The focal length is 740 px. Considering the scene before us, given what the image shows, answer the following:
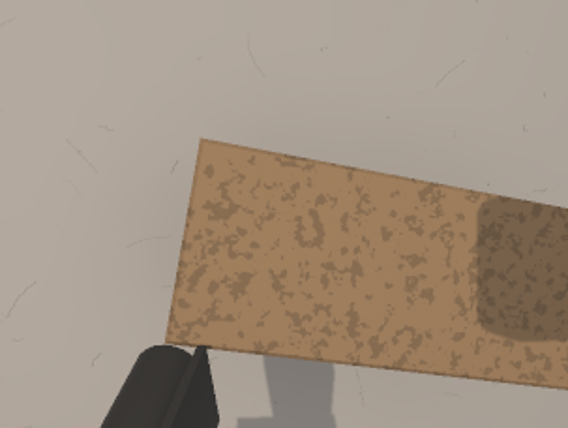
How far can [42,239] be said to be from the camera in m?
0.216

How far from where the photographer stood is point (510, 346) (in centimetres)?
15.2

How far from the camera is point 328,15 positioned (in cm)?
22.3

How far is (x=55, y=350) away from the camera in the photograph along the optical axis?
0.710 feet
